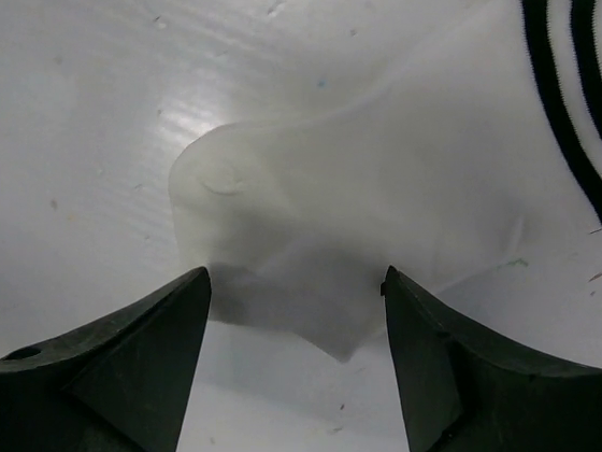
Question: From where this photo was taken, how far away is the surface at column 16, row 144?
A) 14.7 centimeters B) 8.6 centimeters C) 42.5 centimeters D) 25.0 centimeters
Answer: A)

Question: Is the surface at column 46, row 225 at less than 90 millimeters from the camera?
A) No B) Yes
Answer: A)

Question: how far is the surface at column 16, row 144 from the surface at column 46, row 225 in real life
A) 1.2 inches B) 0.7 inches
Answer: A)

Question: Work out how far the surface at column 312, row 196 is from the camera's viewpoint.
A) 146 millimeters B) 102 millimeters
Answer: A)

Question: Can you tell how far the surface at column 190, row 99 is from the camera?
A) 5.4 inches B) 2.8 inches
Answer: A)

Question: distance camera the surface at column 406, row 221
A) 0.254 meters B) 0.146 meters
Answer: B)

